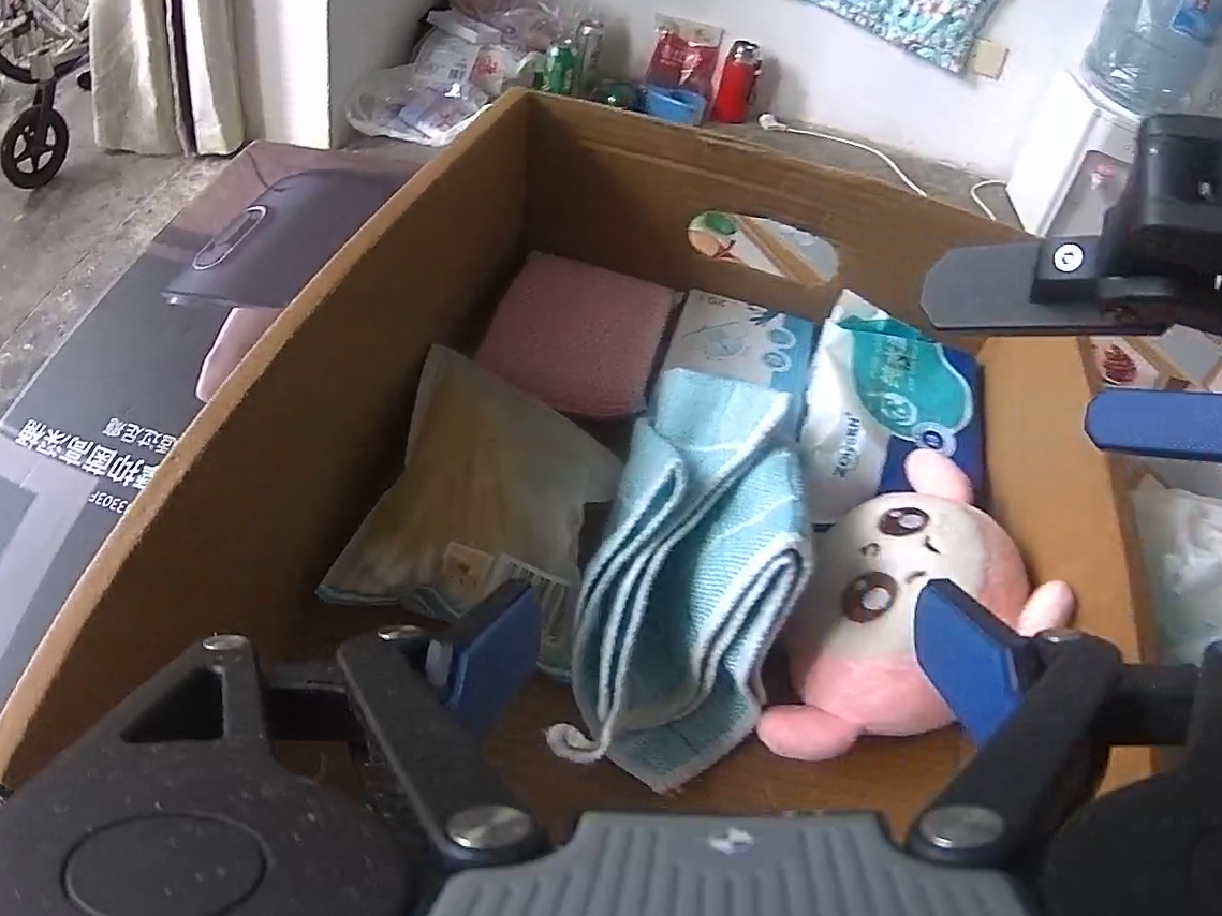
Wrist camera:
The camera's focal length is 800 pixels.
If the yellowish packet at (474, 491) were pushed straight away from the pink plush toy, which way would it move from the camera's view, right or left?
Left
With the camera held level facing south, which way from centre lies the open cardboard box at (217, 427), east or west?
East
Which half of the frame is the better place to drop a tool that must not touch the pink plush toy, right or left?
Left
